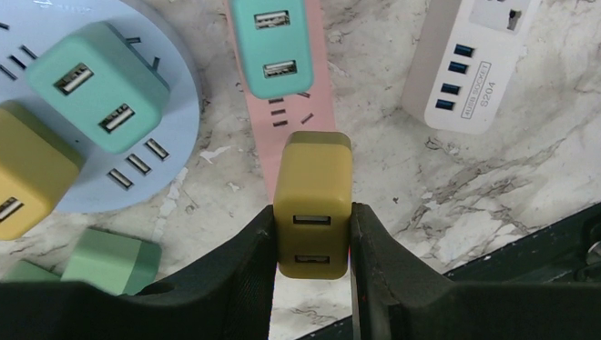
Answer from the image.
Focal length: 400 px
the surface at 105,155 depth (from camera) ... 197 millimeters
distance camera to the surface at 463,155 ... 275 millimeters
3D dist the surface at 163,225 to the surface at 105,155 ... 70 millimeters
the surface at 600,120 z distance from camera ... 286 millimeters
